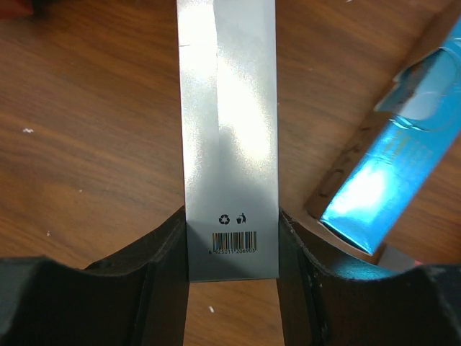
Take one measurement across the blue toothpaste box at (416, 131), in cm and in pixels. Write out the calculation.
True size ≈ 5.6 cm
Edges: (378, 104), (445, 151)
Size in pixels = √((445 − 378)² + (151 − 104)²) = 82 px
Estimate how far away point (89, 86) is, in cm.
23.0
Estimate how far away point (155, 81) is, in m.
0.227
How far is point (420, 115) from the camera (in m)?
0.173
